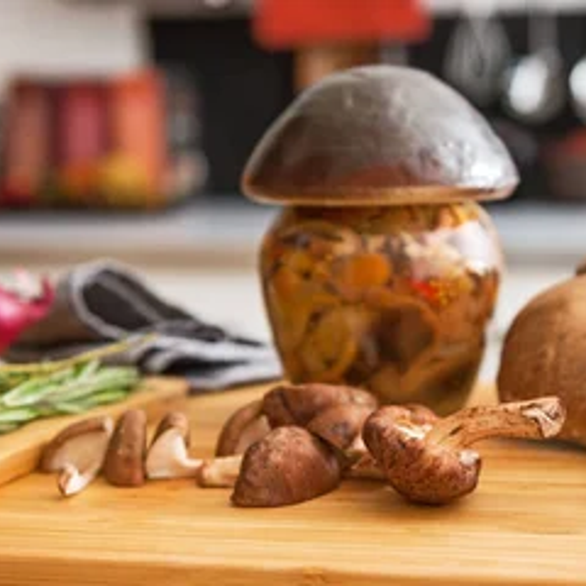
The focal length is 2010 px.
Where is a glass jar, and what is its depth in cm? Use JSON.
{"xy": [384, 296], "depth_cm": 79.4}
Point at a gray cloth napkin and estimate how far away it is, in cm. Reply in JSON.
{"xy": [142, 313], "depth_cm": 99.5}
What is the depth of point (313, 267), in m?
0.799
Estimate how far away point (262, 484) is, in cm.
69.8
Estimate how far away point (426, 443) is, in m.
0.689
